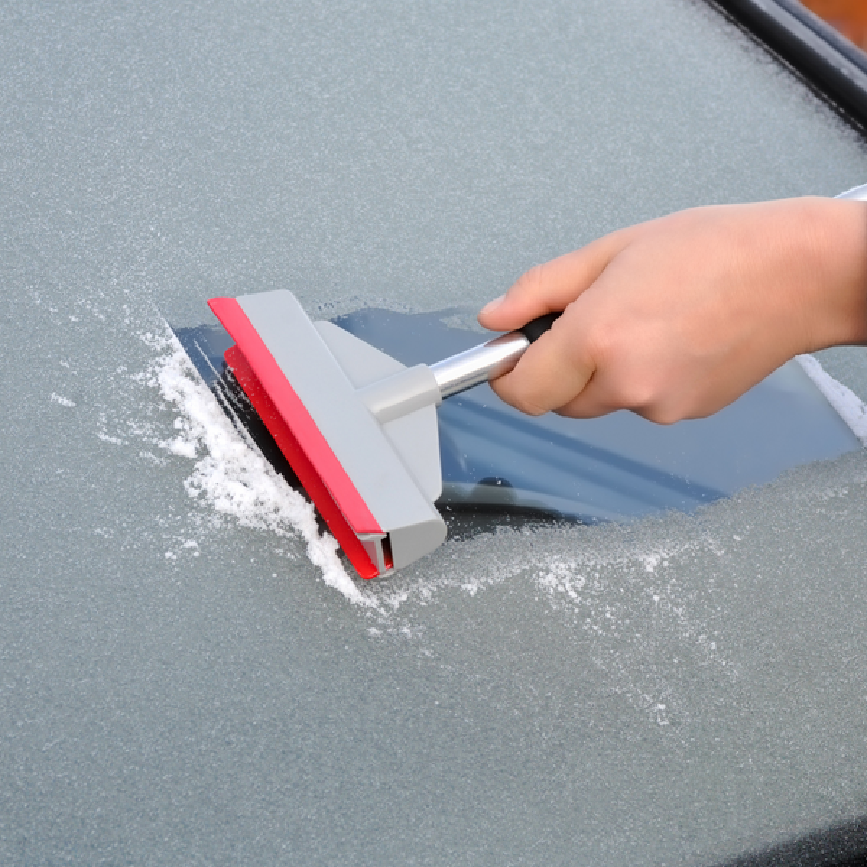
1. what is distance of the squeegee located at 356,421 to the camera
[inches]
I'd estimate 18.8 in.
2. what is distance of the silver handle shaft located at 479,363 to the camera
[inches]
I'd estimate 19.7 in.
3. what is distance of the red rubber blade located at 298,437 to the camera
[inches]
I'd estimate 18.5 in.
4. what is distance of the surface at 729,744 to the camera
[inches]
I'd estimate 18.6 in.
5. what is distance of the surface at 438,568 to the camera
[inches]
I'd estimate 19.3 in.
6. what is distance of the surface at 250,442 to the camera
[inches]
I'd estimate 19.6 in.
